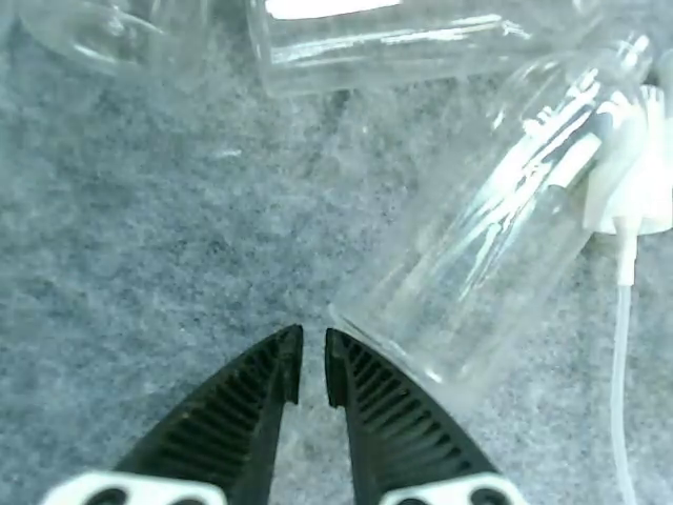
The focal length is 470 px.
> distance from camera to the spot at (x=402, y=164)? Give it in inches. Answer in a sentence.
Looking through the camera, the spot at (x=402, y=164) is about 5.5 inches away.
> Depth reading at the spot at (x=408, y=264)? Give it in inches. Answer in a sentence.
From the viewpoint of this photo, the spot at (x=408, y=264) is 5.4 inches away.
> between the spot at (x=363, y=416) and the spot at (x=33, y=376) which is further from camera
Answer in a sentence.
Checking the spot at (x=363, y=416) against the spot at (x=33, y=376), the farther from the camera turns out to be the spot at (x=33, y=376).
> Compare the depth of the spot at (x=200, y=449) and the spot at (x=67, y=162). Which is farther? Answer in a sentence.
Of the spot at (x=200, y=449) and the spot at (x=67, y=162), the one with the larger depth is the spot at (x=67, y=162).
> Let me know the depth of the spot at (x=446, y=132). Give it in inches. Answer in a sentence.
From the viewpoint of this photo, the spot at (x=446, y=132) is 5.6 inches away.
